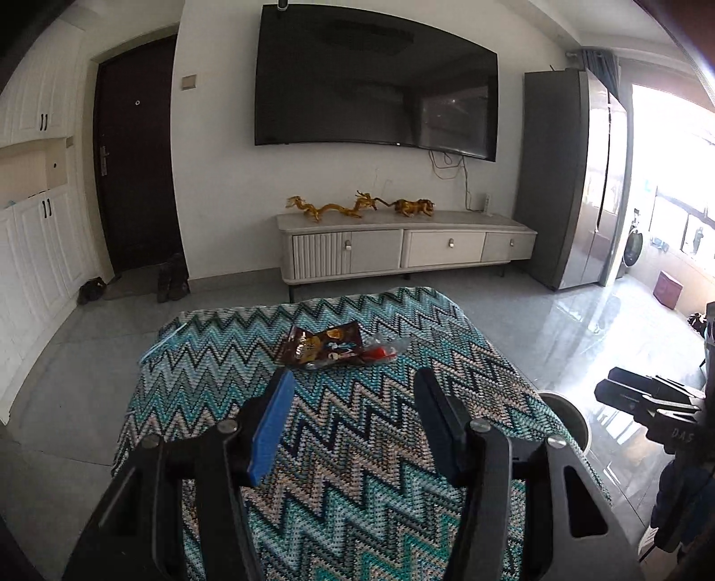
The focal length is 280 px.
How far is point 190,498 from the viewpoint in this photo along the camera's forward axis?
0.650ft

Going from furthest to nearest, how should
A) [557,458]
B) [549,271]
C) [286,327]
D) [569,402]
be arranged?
[549,271]
[569,402]
[286,327]
[557,458]

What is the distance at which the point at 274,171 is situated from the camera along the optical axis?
1305mm

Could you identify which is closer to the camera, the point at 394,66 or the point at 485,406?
the point at 485,406

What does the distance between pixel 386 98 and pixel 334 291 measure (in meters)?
1.157

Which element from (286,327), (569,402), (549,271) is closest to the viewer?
(286,327)

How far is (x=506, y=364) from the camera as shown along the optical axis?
400 millimetres

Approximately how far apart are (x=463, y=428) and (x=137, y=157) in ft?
7.951

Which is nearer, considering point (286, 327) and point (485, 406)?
point (485, 406)

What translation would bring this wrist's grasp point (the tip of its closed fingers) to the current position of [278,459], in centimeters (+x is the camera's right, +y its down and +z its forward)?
(-8.4, 14.3, 13.3)

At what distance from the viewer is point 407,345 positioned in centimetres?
44.8

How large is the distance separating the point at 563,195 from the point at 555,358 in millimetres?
1197

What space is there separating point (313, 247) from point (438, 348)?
99.3 cm

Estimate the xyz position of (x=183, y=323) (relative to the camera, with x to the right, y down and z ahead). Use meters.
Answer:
(-0.329, 0.044, 0.458)

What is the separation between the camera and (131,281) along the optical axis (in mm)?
1619

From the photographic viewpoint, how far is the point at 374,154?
142.0cm

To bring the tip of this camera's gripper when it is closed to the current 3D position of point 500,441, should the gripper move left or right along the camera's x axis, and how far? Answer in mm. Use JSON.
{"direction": "right", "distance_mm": 43}

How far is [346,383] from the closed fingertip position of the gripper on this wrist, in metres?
0.257

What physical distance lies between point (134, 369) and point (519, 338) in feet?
6.185

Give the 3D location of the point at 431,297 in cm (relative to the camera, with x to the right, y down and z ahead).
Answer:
(16.9, -0.7, 58.1)

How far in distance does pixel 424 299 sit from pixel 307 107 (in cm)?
120.1

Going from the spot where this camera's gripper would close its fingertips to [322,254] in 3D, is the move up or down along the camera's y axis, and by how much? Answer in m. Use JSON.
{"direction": "up", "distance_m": 0.264}

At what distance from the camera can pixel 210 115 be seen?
1047 mm

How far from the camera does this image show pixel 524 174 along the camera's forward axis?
173.8 centimetres

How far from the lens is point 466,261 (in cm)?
166.6

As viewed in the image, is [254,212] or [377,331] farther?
[254,212]

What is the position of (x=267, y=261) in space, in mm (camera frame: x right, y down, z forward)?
(-509, -236, 1559)
